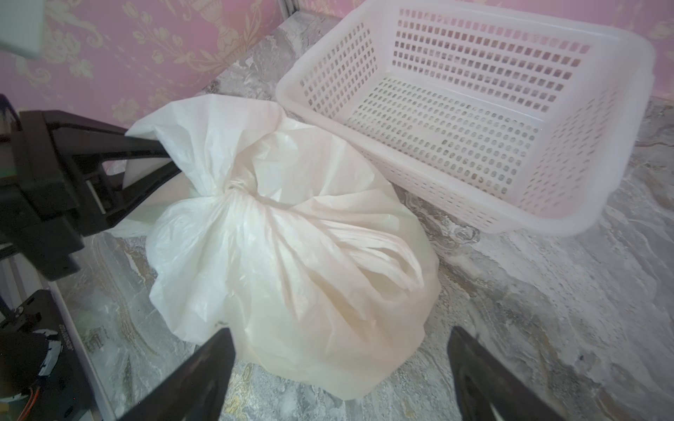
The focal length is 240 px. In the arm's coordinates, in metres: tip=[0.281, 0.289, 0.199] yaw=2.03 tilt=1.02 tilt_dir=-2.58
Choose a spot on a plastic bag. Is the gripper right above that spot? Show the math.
Plastic bag: at (291, 273)
Going straight down, the gripper lands at: (355, 347)
Error right in the picture: about -0.038 m
Error up in the picture: about 0.040 m
Picture right, in the arm's axes = (cos(yaw), sin(yaw)) = (cos(2.03), sin(2.03)) = (-0.443, 0.896)
Picture up, in the arm's axes = (-sin(yaw), cos(yaw)) = (-0.896, -0.443)
Move = error right * picture right + error up * picture up = -0.038 * (-0.443, 0.896) + 0.040 * (-0.896, -0.443) = (-0.019, -0.052) m
Target = tip + move = (0.281, 0.289) + (-0.019, -0.052) = (0.262, 0.237) m
Distance to move = sqrt((-0.019)^2 + (-0.052)^2) = 0.055 m
Lined up (within 0.02 m)? 0.055 >= 0.02, so no
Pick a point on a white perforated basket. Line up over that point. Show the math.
White perforated basket: at (620, 109)
Going straight down, the gripper lands at: (355, 347)
Error right in the picture: about 0.253 m
Error up in the picture: about 0.176 m
Picture right, in the arm's axes = (cos(yaw), sin(yaw)) = (cos(2.03), sin(2.03)) = (-0.443, 0.896)
Picture up, in the arm's axes = (-sin(yaw), cos(yaw)) = (-0.896, -0.443)
Move = error right * picture right + error up * picture up = 0.253 * (-0.443, 0.896) + 0.176 * (-0.896, -0.443) = (-0.270, 0.149) m
Target = tip + move = (0.281, 0.289) + (-0.270, 0.149) = (0.011, 0.438) m
Distance to move = sqrt((-0.270)^2 + 0.149^2) = 0.308 m
Lined up already (within 0.02 m)? 0.308 >= 0.02, so no
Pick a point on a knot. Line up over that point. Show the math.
Knot: at (237, 189)
Going straight down, the gripper lands at: (355, 347)
Error right in the picture: about -0.080 m
Error up in the picture: about 0.096 m
Picture right, in the arm's axes = (cos(yaw), sin(yaw)) = (cos(2.03), sin(2.03)) = (-0.443, 0.896)
Picture up, in the arm's axes = (-sin(yaw), cos(yaw)) = (-0.896, -0.443)
Move = error right * picture right + error up * picture up = -0.080 * (-0.443, 0.896) + 0.096 * (-0.896, -0.443) = (-0.051, -0.114) m
Target = tip + move = (0.281, 0.289) + (-0.051, -0.114) = (0.230, 0.175) m
Distance to move = sqrt((-0.051)^2 + (-0.114)^2) = 0.125 m
Lined up already (within 0.02 m)? 0.125 >= 0.02, so no
